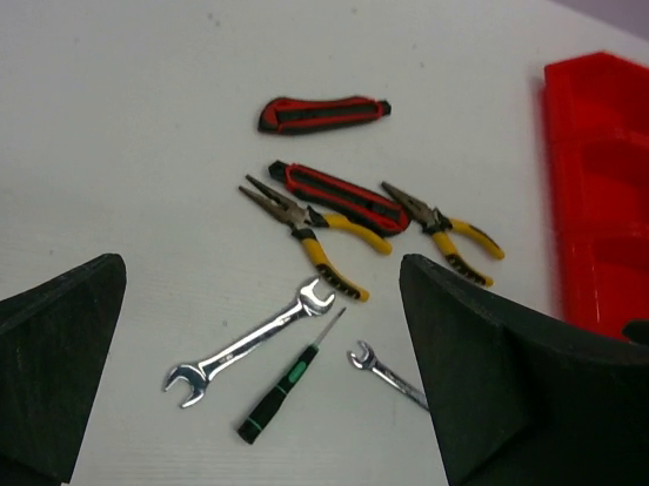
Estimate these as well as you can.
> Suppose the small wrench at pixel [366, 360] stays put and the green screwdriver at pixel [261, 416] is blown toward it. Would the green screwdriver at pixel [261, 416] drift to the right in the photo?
yes
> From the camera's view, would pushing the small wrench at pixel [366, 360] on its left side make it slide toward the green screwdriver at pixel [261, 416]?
no
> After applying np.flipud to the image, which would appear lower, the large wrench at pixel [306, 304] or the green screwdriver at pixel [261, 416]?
the large wrench
